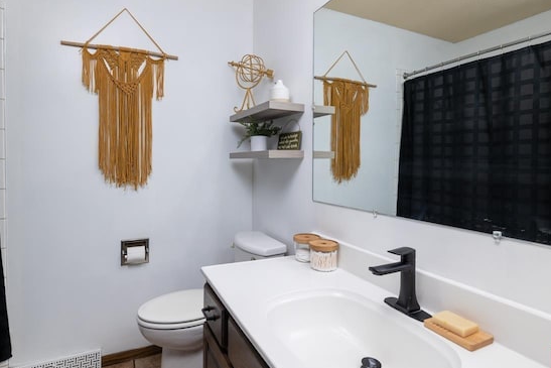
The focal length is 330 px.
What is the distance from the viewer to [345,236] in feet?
4.49

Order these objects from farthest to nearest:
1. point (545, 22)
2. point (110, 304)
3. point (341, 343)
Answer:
point (110, 304)
point (341, 343)
point (545, 22)

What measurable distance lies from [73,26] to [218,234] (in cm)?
146

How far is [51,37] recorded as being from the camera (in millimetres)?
1849

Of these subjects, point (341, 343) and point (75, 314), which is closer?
point (341, 343)

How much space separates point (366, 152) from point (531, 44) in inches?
23.9

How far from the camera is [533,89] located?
75 cm

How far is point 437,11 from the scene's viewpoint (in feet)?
3.30

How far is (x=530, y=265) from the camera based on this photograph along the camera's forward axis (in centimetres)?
74

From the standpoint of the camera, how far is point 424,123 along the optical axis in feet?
3.41

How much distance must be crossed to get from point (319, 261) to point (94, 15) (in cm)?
185

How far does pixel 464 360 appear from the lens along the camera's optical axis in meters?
0.70

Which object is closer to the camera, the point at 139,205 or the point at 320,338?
the point at 320,338

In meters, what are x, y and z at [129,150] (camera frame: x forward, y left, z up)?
(2.00, 0.87, 0.20)

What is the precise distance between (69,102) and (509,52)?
80.0 inches

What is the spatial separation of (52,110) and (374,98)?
5.57ft

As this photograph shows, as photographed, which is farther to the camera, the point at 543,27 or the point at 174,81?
the point at 174,81

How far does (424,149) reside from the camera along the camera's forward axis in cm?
104

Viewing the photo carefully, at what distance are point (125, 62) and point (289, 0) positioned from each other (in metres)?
1.01

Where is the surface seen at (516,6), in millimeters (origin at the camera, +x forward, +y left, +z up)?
(799, -579, 425)

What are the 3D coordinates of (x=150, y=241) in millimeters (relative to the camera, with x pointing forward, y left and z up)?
(2080, 779, -361)

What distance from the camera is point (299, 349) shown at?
0.94 metres

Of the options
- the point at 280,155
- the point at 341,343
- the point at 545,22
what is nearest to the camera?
the point at 545,22
